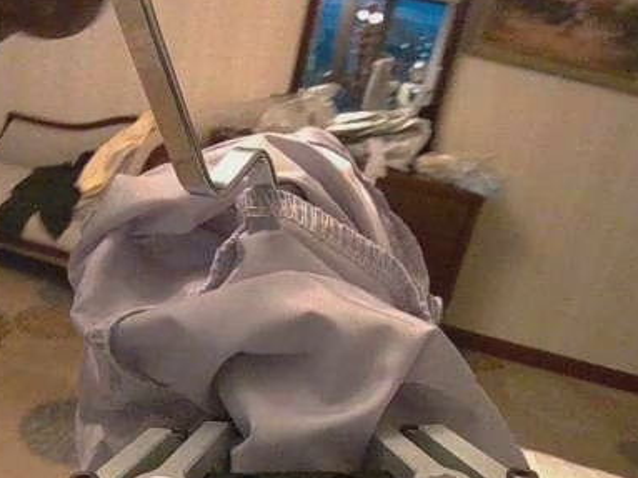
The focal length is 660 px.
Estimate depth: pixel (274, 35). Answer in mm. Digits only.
3189

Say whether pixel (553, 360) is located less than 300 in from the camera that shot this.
yes

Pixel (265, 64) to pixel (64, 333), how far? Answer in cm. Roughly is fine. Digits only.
160

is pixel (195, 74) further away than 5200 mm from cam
no

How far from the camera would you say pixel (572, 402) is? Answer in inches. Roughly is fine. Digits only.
129

